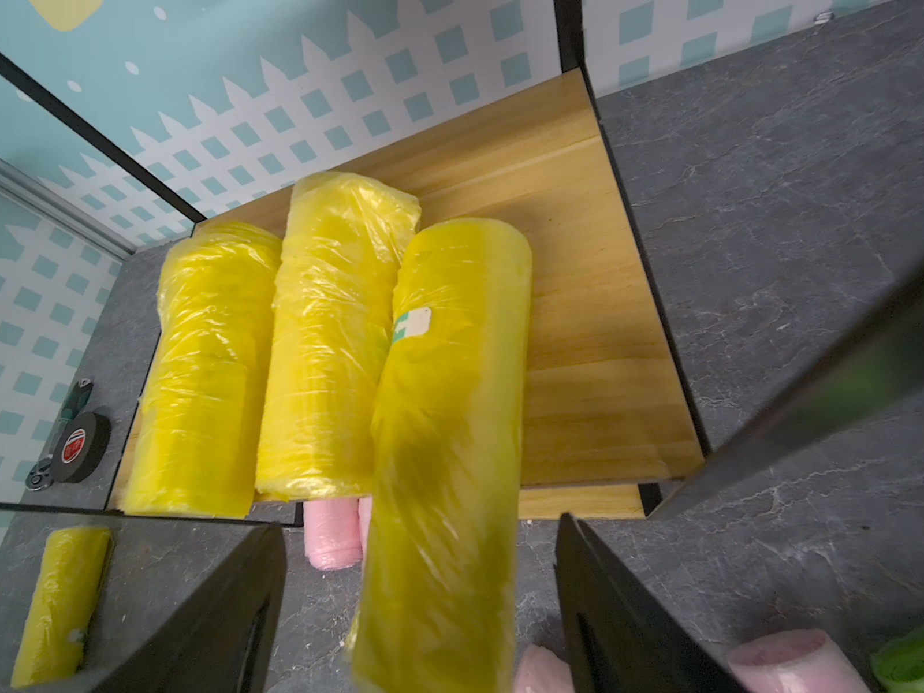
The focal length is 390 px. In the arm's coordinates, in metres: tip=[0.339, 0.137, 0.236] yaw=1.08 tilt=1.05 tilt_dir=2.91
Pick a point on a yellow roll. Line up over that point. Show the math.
Yellow roll: at (436, 622)
Going straight down, the gripper lands at: (423, 557)
Gap right in the picture: about 0.003 m
Gap up in the picture: about -0.013 m
Picture right, in the arm's axes = (cos(yaw), sin(yaw)) = (cos(1.08), sin(1.08)) = (0.471, 0.882)
Picture up, in the arm's axes = (-sin(yaw), cos(yaw)) = (-0.882, 0.471)
Move = gap right * picture right + gap up * picture up = 0.003 * (0.471, 0.882) + (-0.013) * (-0.882, 0.471) = (0.013, -0.003) m
Goal = tip + move = (0.339, 0.137) + (0.013, -0.003) = (0.352, 0.134) m
Distance to move = sqrt(0.013^2 + (-0.003)^2) = 0.013 m
Lined up before the move (within 0.02 m)? 0.013 < 0.02, so yes
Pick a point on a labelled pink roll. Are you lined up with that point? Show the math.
Labelled pink roll: at (547, 672)
Going straight down, the gripper lands at: (423, 557)
Gap right in the picture: about 0.000 m
Gap up in the picture: about -0.048 m
Picture right, in the arm's axes = (cos(yaw), sin(yaw)) = (cos(1.08), sin(1.08)) = (0.471, 0.882)
Picture up, in the arm's axes = (-sin(yaw), cos(yaw)) = (-0.882, 0.471)
Move = gap right * picture right + gap up * picture up = 0.000 * (0.471, 0.882) + (-0.048) * (-0.882, 0.471) = (0.042, -0.023) m
Goal = tip + move = (0.339, 0.137) + (0.042, -0.023) = (0.381, 0.114) m
Distance to move = sqrt(0.042^2 + (-0.023)^2) = 0.048 m
Lined up (within 0.02 m)? 0.048 >= 0.02, so no
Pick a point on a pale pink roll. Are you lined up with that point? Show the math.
Pale pink roll: at (794, 660)
Going straight down, the gripper lands at: (423, 557)
Gap right in the picture: about 0.113 m
Gap up in the picture: about -0.034 m
Picture right, in the arm's axes = (cos(yaw), sin(yaw)) = (cos(1.08), sin(1.08)) = (0.471, 0.882)
Picture up, in the arm's axes = (-sin(yaw), cos(yaw)) = (-0.882, 0.471)
Move = gap right * picture right + gap up * picture up = 0.113 * (0.471, 0.882) + (-0.034) * (-0.882, 0.471) = (0.083, 0.084) m
Goal = tip + move = (0.339, 0.137) + (0.083, 0.084) = (0.422, 0.221) m
Distance to move = sqrt(0.083^2 + 0.084^2) = 0.118 m
Lined up (within 0.02 m)? 0.118 >= 0.02, so no
